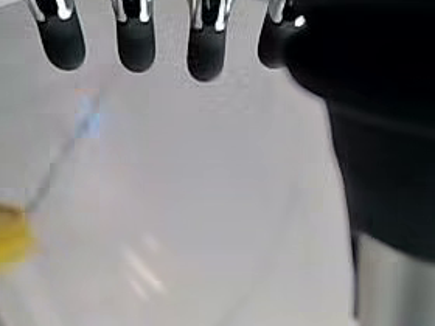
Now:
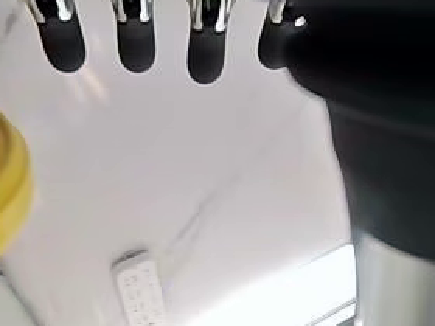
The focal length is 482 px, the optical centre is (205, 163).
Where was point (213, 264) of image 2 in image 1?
out of view
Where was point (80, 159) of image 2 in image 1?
[100, 295]
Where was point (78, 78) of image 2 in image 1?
[95, 227]
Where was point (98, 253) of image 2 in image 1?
out of view
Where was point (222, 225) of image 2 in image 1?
out of view
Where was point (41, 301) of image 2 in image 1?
out of view
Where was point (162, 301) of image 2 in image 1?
out of view
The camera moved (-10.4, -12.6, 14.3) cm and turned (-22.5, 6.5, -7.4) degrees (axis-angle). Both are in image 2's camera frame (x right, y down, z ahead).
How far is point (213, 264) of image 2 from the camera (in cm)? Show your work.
In image 1: out of view, so can't triangulate
Depth ≈ 95.2 cm
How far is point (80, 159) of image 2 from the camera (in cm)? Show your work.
In image 1: (100, 295)
Lens distortion: small
Corrected for the turn = (100, 295) rotated by (22.5, -6.5, 7.4) degrees = (40, 85)
Parallax in y = 85 - 159 = -74 px
Pixels from centre = 85 - 163 = -78 px
Depth = (focal length * move down - pixels from centre * move ahead) / parallax = (482 * (-12.6) - (-78) * 14.3) / (-74) = (-6073.2 - (-1115.4)) / (-74) = -4957.8 / (-74) = 67.0 cm
